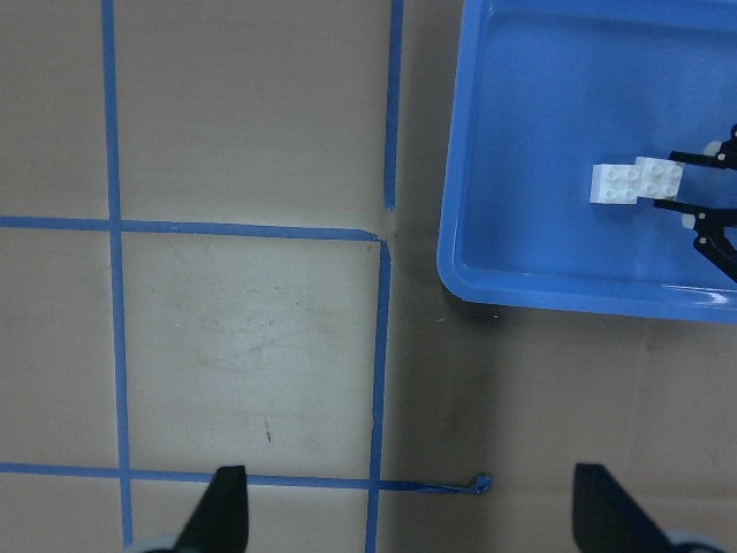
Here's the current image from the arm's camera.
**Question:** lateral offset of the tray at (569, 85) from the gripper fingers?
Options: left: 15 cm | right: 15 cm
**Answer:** right: 15 cm

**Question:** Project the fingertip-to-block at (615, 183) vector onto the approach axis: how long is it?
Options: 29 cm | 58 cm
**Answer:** 29 cm

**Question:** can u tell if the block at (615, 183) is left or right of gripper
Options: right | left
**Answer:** right

